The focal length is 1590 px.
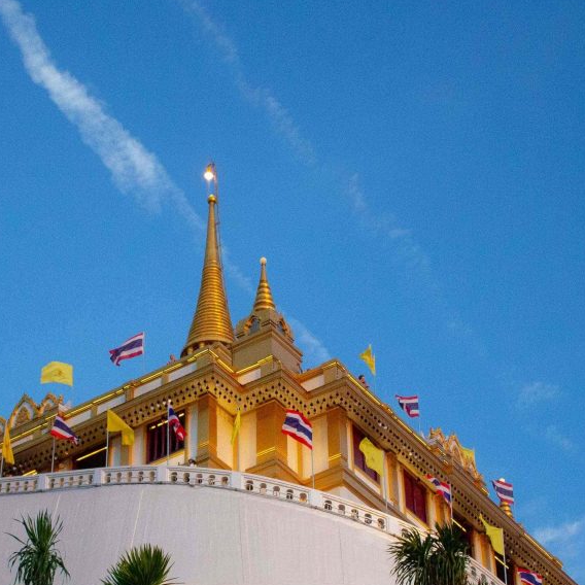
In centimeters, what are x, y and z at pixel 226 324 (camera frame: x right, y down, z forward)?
(-253, 124, 6070)

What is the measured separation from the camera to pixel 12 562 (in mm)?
37686

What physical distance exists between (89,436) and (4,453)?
3.31m

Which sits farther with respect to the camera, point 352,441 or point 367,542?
point 352,441

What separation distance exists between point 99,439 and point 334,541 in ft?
55.6

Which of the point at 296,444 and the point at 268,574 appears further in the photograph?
the point at 296,444

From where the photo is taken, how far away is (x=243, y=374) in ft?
178

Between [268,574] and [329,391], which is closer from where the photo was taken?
[268,574]

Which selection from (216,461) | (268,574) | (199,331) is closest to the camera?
(268,574)

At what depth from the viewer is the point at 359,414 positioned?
175 feet

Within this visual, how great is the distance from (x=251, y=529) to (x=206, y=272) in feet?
80.6

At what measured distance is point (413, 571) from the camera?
31816 millimetres

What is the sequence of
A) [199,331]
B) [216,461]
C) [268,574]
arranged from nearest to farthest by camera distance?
[268,574] < [216,461] < [199,331]

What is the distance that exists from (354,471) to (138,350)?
8176mm

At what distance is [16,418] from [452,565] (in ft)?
104

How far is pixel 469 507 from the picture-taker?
58.8 m

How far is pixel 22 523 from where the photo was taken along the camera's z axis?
42.3 metres

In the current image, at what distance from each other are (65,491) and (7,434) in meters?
12.9

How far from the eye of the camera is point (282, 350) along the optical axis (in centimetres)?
5662

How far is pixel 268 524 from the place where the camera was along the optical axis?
40.6 metres

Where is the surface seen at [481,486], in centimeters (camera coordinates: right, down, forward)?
(707, 727, 5955)

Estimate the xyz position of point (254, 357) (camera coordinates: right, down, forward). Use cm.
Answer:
(-132, 229, 5571)

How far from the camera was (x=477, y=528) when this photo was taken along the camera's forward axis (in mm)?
59482
